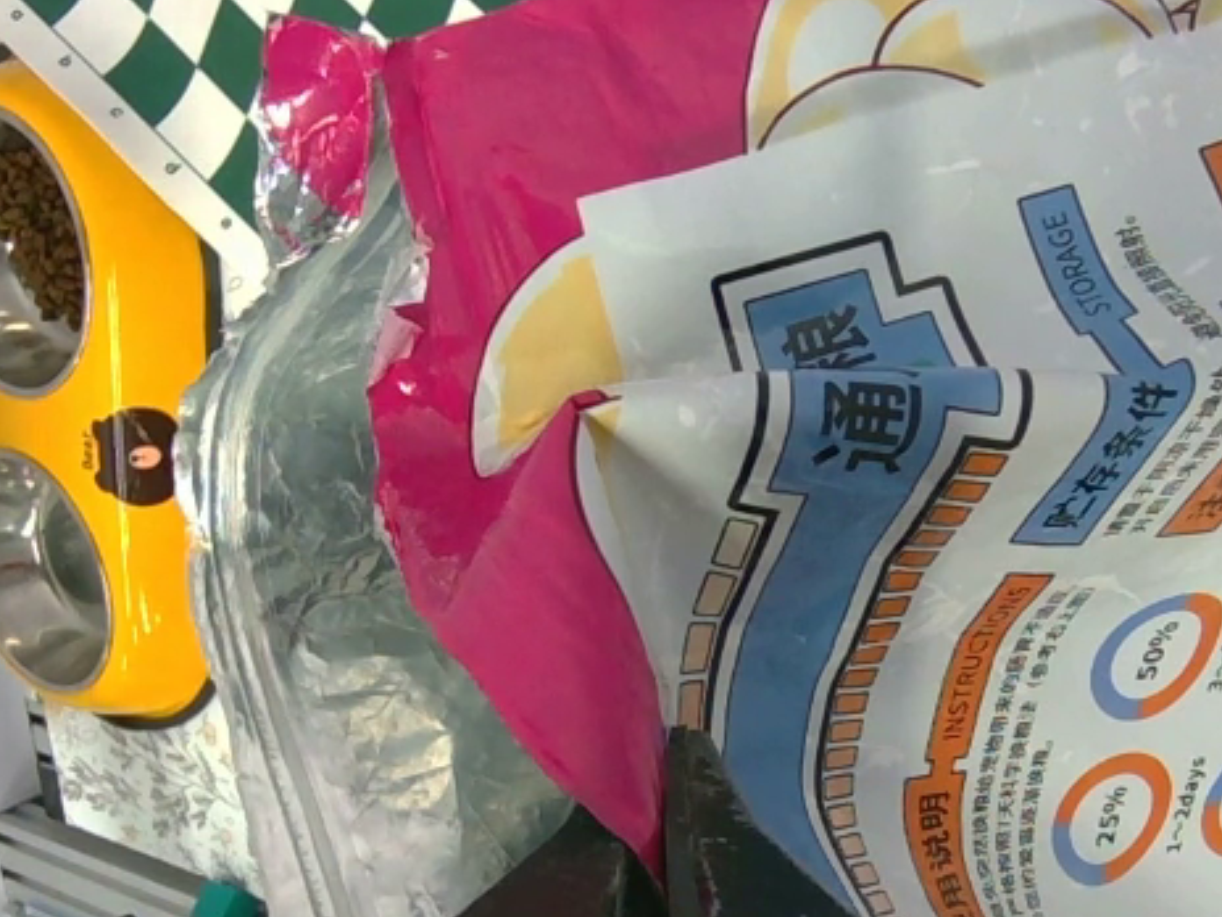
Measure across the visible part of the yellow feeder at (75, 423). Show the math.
Real size ≈ 32.1 cm
Endpoints: (55, 95), (94, 711)
Apparent size = √((94 - 55)² + (711 - 95)²) = 617 px
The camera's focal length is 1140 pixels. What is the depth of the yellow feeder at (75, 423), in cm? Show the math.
Depth = focal length × real size / apparent size = 1140 × 32.1 / 617 = 59.3 cm
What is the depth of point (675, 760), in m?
0.128
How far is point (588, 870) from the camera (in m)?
0.097
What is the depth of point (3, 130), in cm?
57.1
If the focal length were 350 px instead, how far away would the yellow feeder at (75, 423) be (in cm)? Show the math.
Depth = focal length × real size / apparent size = 350 × 32.1 / 617 = 18.2 cm
